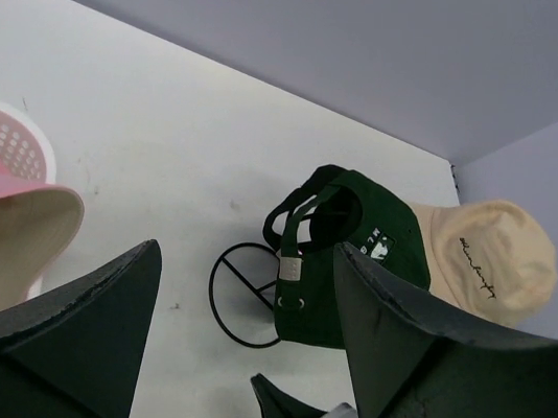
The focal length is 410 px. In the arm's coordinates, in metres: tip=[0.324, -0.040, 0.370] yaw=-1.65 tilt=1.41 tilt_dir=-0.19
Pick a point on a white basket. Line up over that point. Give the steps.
White basket: at (17, 139)
Spot straight below the gripper: (64, 354)
Gap right in the picture ~ -0.099 m
Gap up in the picture ~ 0.183 m
Picture right, in the arm's axes = (cos(yaw), sin(yaw)) = (cos(-1.65), sin(-1.65)) = (-0.079, -0.997)
Picture up, in the arm's axes = (-sin(yaw), cos(yaw)) = (0.997, -0.079)
Move = gap right * picture right + gap up * picture up = -0.099 * (-0.079, -0.997) + 0.183 * (0.997, -0.079) = (0.190, 0.084) m
Target = tip + move = (0.324, -0.040) + (0.190, 0.084) = (0.514, 0.044) m
Length of the move = sqrt(0.190**2 + 0.084**2) = 0.208 m
Lined up to begin with (within 0.02 m)? 0.208 >= 0.02, so no
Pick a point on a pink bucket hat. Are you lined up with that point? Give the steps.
Pink bucket hat: at (0, 227)
Spot straight below the gripper: (64, 354)
Gap right in the picture ~ -0.088 m
Gap up in the picture ~ 0.095 m
Picture right, in the arm's axes = (cos(yaw), sin(yaw)) = (cos(-1.65), sin(-1.65)) = (-0.079, -0.997)
Picture up, in the arm's axes = (-sin(yaw), cos(yaw)) = (0.997, -0.079)
Move = gap right * picture right + gap up * picture up = -0.088 * (-0.079, -0.997) + 0.095 * (0.997, -0.079) = (0.102, 0.080) m
Target = tip + move = (0.324, -0.040) + (0.102, 0.080) = (0.426, 0.040) m
Length of the move = sqrt(0.102**2 + 0.080**2) = 0.130 m
Lined up (within 0.02 m)? 0.130 >= 0.02, so no
